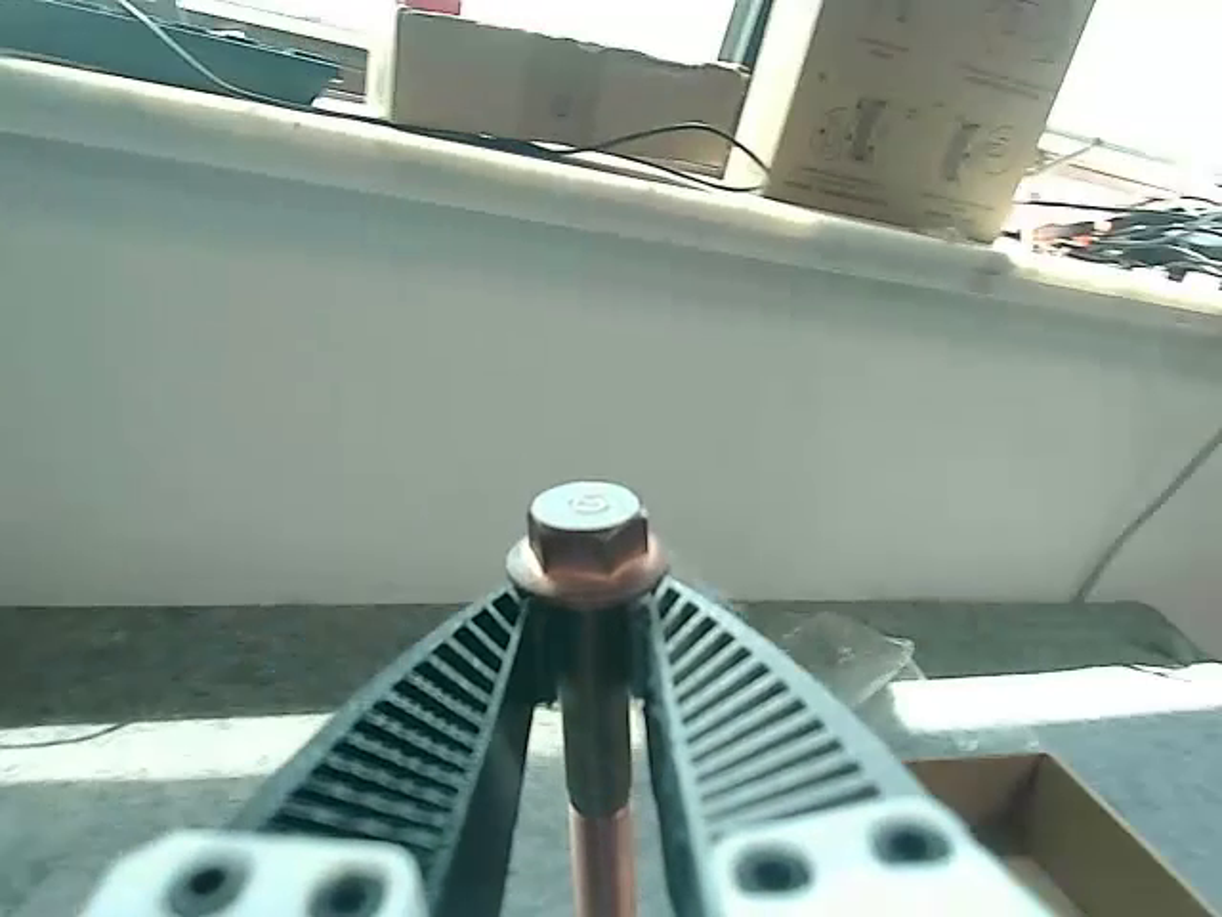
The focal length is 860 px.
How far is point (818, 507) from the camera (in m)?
0.602
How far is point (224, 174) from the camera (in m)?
0.407
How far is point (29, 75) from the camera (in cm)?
34.7
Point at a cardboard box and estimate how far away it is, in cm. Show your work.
Location: (898, 113)
Opposite edges: (758, 63), (1046, 124)
Size in the image = √((1046 − 758)² + (124 − 63)²) = 294 px
Actual size ≈ 18.9 cm
Depth = focal length × actual size / size in the image = 860 × 18.9 / 294 = 55.3 cm
